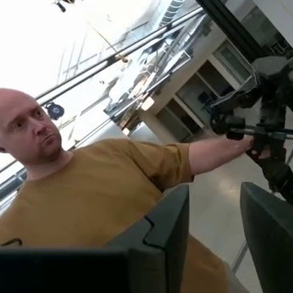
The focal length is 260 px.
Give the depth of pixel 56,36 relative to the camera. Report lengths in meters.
roughly 3.366 meters
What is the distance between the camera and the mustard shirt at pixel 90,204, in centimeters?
roughly 56.3 centimeters
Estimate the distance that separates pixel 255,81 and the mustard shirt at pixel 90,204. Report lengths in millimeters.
roughly 426 millimeters
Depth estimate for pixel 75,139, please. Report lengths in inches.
roughly 211.7 inches
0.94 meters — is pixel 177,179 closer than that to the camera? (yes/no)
yes
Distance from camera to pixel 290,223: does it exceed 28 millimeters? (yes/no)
yes
